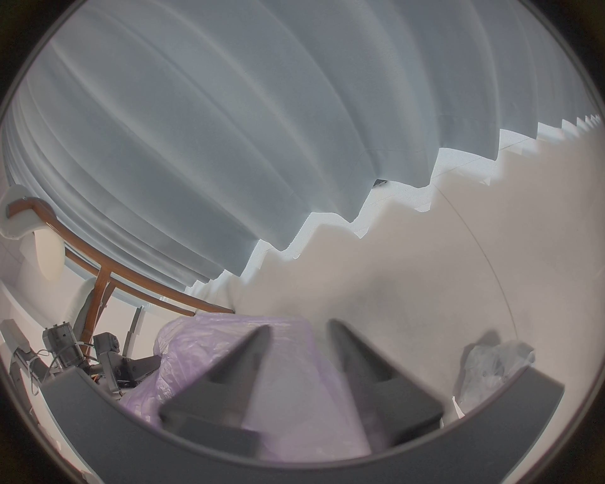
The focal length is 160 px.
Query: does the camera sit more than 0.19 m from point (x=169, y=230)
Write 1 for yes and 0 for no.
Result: 1
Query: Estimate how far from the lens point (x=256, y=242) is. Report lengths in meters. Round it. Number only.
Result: 0.54
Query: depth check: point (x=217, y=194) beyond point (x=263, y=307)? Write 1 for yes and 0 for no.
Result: 0
